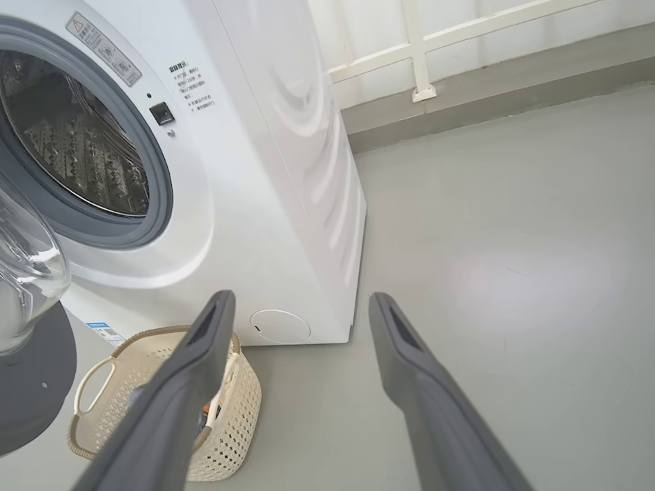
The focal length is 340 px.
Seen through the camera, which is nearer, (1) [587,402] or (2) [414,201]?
(1) [587,402]

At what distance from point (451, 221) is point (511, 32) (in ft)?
2.498

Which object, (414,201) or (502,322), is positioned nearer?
(502,322)

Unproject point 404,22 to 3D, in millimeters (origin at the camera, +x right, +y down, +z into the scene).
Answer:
(221, -642, 1001)

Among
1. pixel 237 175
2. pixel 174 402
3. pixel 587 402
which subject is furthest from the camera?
pixel 587 402

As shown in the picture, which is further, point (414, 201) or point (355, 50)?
point (355, 50)

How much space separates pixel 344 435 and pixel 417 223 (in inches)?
18.77

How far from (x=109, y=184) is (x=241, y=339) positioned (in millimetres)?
365

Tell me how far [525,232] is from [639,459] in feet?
1.281

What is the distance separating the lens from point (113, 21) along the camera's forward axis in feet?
0.950

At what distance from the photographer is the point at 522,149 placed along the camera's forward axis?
34.68 inches

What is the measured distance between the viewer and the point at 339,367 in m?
0.583

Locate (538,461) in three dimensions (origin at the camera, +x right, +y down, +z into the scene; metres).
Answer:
(0.243, 0.250, 0.412)

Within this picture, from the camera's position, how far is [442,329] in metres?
0.580

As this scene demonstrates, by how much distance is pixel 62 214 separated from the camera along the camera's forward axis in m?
0.508

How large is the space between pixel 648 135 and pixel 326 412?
87.8cm

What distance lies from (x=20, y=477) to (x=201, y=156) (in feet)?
2.544

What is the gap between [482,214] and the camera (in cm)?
75.5

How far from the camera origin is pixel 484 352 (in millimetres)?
530

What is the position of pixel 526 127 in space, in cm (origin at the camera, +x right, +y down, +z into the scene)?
(52.1, -30.9, 94.8)

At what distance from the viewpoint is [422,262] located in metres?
0.705

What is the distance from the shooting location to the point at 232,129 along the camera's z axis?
345 mm

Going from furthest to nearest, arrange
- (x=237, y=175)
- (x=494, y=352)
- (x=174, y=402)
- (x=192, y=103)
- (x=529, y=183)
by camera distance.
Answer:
(x=529, y=183) > (x=494, y=352) > (x=237, y=175) > (x=192, y=103) > (x=174, y=402)
